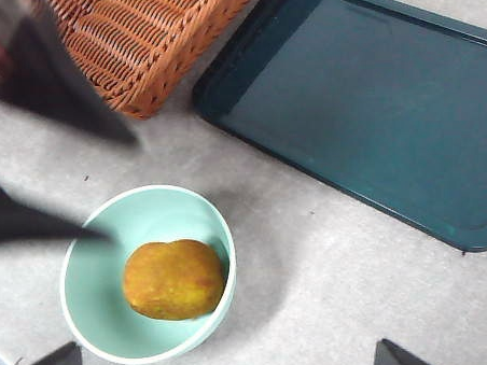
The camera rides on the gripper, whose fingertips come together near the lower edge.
What's the depth to the basket seen at (134, 36)? No need to be exact. Tell me briefly.

Depth: 18 inches.

What's the remaining forward stroke to the bowl seen at (91, 306)? No need to be exact. Tell me briefly.

7 inches forward.

I need to line up with the basket seen at (134, 36). How far sideways? No need to be exact. Tell me briefly.

Should be 3 inches to the left.

